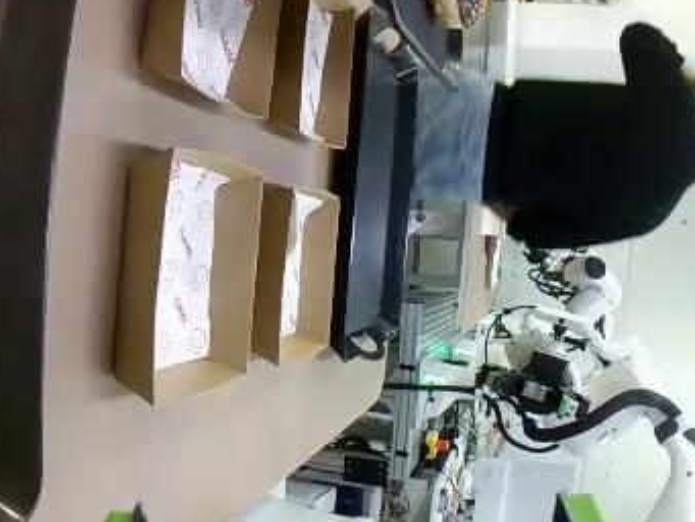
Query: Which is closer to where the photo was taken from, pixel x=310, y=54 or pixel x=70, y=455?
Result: pixel x=70, y=455
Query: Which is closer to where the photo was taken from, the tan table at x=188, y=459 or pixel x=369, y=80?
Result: the tan table at x=188, y=459
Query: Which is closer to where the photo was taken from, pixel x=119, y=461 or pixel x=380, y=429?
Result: pixel x=119, y=461
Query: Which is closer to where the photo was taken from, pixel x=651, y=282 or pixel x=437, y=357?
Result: pixel x=437, y=357
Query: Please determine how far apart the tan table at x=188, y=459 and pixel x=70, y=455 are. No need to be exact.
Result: ~14 cm
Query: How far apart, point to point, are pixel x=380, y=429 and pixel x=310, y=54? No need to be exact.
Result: ~228 cm
